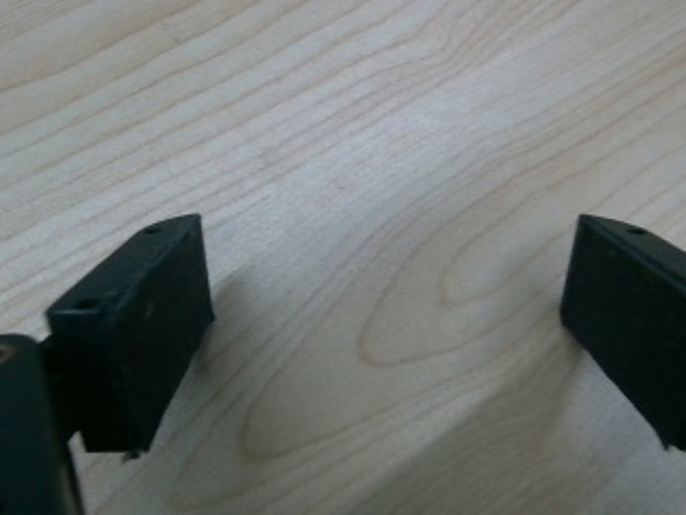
estimated depth of pixel (x=633, y=331) (centimeters): 7.4
distance from camera to pixel (x=539, y=226) (centimeters): 10.8
pixel (x=234, y=297) observed depth (centimeters): 10.2
pixel (x=401, y=187) distance to camera (centimeters): 11.2
pixel (x=440, y=241) observed depth (centimeters): 10.7
pixel (x=106, y=393) depth value (centimeters): 6.3
distance camera to pixel (x=33, y=192) (centimeters): 11.2
